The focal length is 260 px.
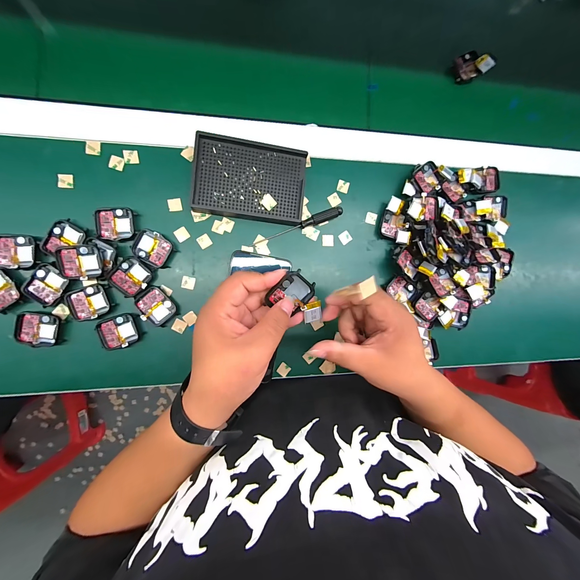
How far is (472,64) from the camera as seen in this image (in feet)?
1.25

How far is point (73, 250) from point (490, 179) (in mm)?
563

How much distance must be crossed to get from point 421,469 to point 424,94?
568 millimetres

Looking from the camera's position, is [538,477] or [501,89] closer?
[538,477]

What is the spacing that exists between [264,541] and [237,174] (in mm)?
350

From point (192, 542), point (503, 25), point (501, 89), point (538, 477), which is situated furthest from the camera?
point (503, 25)

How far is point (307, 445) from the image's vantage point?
244mm

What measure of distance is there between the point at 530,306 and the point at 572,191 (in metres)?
0.20

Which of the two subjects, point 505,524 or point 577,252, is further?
point 577,252

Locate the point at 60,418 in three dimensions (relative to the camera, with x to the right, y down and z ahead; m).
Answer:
(-0.850, 0.473, 0.945)

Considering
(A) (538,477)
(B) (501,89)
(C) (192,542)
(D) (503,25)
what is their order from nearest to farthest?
(C) (192,542)
(A) (538,477)
(B) (501,89)
(D) (503,25)

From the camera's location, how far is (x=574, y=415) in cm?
77.6

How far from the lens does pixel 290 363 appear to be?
34.9 centimetres

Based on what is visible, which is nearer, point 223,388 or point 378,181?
point 223,388

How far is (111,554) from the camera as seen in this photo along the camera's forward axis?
0.676 feet

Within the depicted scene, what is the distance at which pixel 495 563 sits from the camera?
16.5cm

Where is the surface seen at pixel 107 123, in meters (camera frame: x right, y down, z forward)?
(-0.255, -0.233, 0.358)

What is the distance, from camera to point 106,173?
12.18 inches

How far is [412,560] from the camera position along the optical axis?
161 millimetres

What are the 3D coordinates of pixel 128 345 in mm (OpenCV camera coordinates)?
(-194, 67, 307)

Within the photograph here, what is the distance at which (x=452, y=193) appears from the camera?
368 millimetres

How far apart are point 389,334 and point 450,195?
0.855 ft

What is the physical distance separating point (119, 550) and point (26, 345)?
235mm
